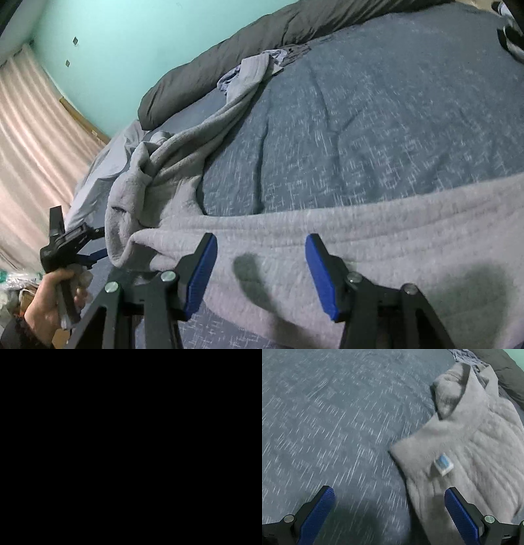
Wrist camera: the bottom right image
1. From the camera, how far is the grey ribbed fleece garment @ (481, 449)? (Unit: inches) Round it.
5
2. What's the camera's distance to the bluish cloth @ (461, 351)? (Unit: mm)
535
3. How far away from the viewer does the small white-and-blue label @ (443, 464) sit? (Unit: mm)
126
